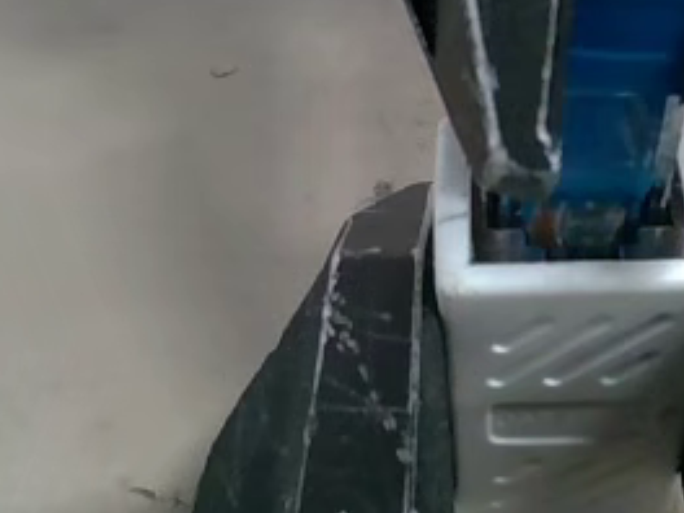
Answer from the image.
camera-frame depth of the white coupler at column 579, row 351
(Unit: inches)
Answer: about 3.0 inches
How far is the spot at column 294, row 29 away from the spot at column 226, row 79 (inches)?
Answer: about 0.5 inches
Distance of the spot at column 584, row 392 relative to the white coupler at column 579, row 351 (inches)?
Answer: about 0.2 inches
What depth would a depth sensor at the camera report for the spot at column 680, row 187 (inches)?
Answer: about 3.0 inches
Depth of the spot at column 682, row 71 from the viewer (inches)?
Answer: about 2.5 inches
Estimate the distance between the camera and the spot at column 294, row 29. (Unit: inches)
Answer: about 5.1 inches
